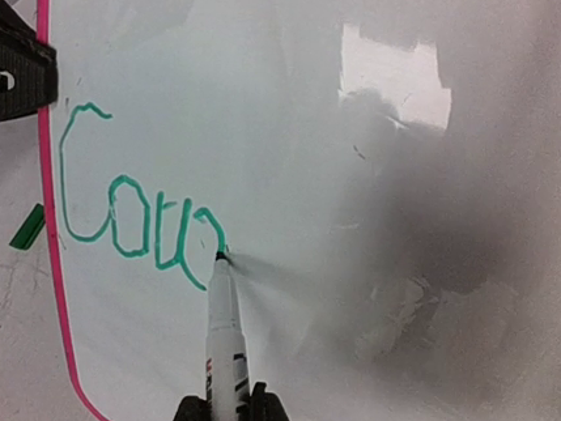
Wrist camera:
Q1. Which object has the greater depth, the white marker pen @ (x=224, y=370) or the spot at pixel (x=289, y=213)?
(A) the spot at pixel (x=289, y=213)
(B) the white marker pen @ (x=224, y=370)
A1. (A)

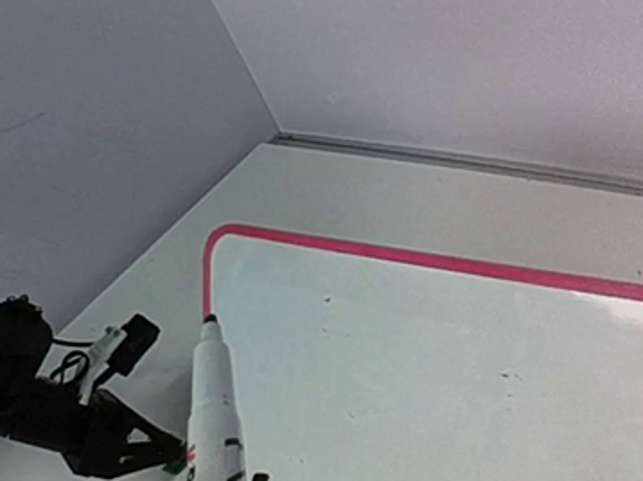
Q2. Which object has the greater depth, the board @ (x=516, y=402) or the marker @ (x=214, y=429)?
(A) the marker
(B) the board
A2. (B)

